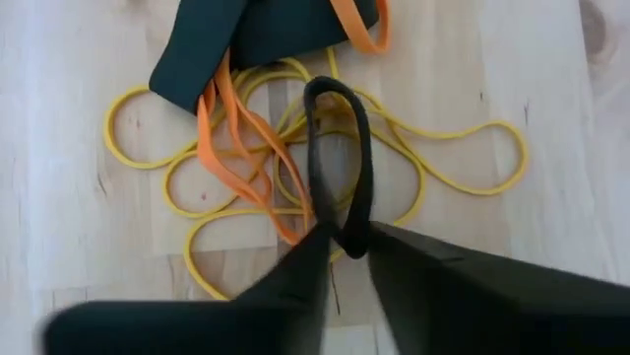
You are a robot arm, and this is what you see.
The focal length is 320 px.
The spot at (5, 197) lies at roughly 0.114 m from the camera.
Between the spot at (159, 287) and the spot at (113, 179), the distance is 0.043 m.
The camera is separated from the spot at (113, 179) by 0.117 m.
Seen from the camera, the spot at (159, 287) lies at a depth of 0.114 m.
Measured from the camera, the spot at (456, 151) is 0.124 m away.
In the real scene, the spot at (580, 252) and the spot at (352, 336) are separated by 0.094 m, point to point.
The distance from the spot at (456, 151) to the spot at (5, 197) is 0.169 m.
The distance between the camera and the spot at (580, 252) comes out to 0.123 m.
